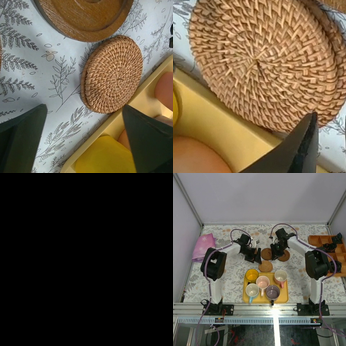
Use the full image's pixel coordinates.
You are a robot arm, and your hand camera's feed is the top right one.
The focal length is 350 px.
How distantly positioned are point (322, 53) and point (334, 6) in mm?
26

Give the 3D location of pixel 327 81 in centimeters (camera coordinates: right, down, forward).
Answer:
(3.6, -0.3, 18.2)

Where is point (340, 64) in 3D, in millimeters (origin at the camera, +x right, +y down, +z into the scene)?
(43, -12, 181)

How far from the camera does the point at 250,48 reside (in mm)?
201

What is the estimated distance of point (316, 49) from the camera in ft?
0.58

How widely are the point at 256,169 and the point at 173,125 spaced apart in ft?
0.74

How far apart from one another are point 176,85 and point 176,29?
48 millimetres

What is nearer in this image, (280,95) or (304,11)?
(304,11)

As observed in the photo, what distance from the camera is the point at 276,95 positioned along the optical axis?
8.30 inches

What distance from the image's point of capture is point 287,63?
0.631 feet

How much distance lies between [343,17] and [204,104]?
139 millimetres

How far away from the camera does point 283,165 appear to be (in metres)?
0.09

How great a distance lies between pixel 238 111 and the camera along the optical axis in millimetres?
238

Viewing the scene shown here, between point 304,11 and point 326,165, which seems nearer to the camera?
point 304,11

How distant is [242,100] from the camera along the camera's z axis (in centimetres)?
22.8

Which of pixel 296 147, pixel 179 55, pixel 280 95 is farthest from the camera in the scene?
pixel 179 55

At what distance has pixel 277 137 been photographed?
24.5 centimetres
